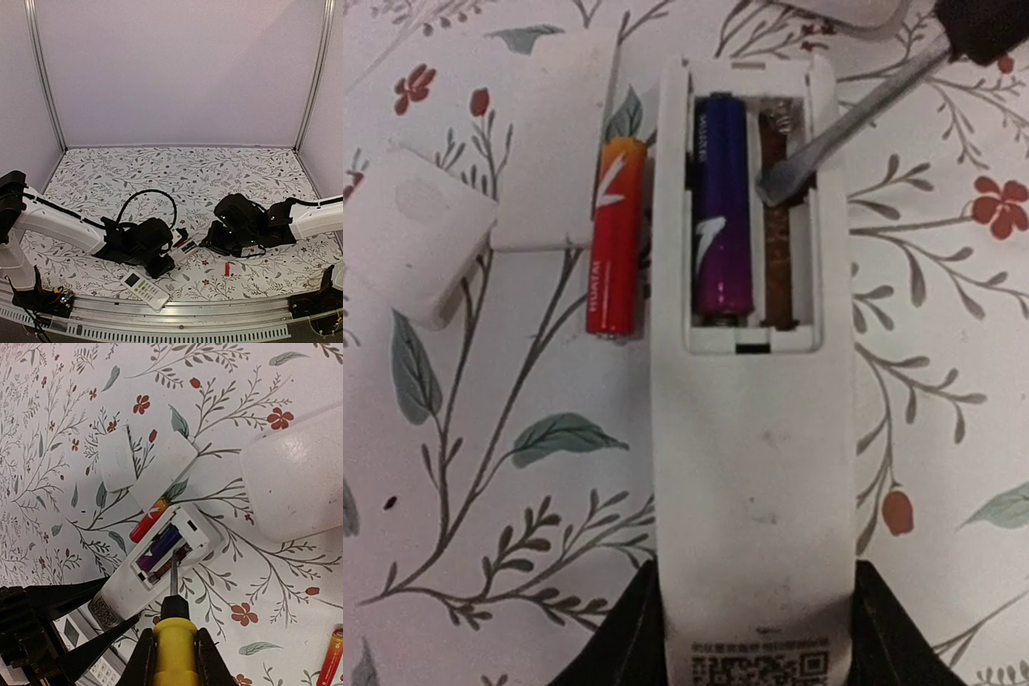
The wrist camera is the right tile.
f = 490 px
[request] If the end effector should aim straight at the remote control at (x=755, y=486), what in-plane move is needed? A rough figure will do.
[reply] Left: 0 cm; up: 3 cm
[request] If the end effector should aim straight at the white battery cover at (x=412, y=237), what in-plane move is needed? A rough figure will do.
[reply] Left: 8 cm; up: 7 cm
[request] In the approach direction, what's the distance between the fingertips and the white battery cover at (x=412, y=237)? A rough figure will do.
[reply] 3 cm
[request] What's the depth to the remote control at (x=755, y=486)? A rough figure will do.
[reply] 8 cm
